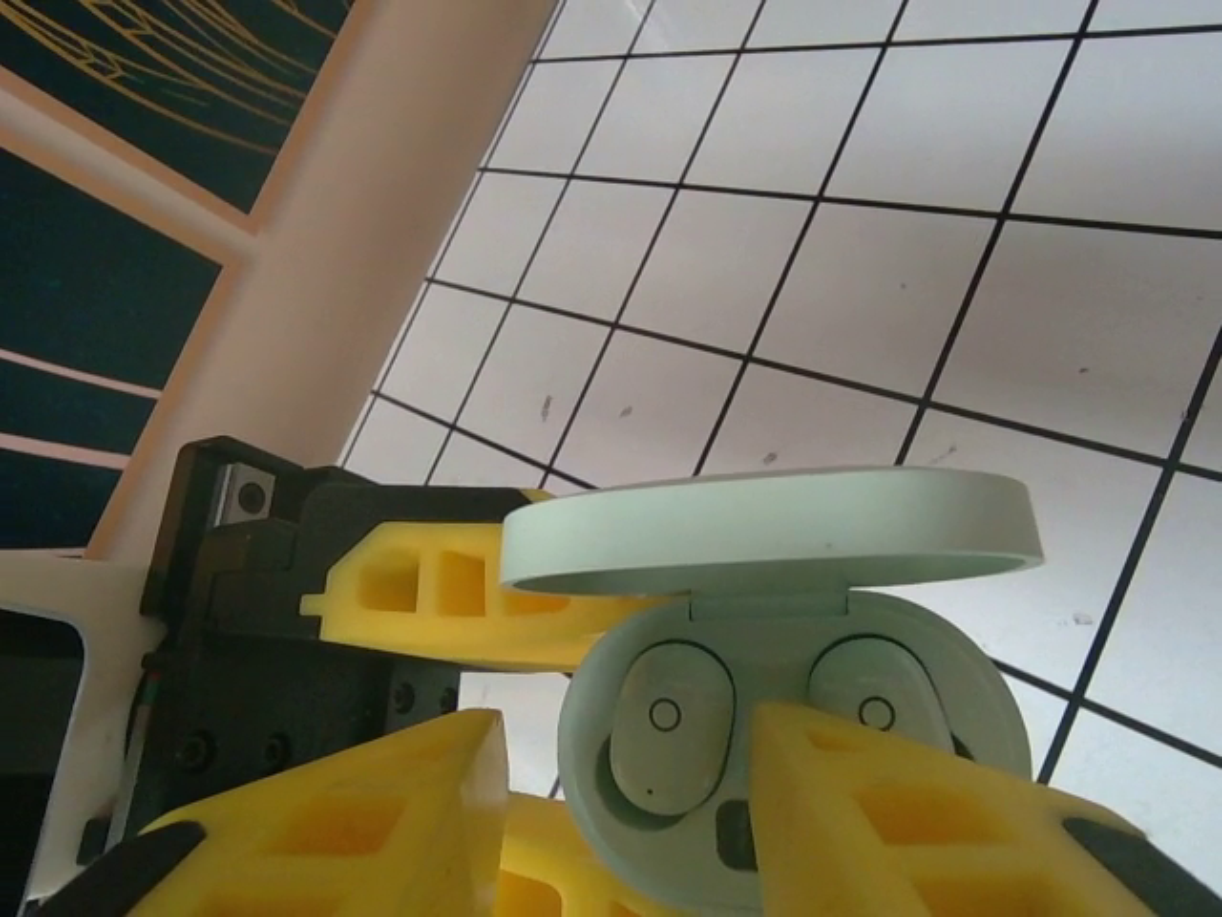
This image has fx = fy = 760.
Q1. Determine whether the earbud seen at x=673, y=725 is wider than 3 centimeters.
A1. no

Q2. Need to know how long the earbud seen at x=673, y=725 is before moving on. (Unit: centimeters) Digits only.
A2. 2.2

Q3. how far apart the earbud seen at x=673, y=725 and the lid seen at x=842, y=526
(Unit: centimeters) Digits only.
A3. 4.3

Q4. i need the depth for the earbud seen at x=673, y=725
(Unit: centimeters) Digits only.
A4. 9.7

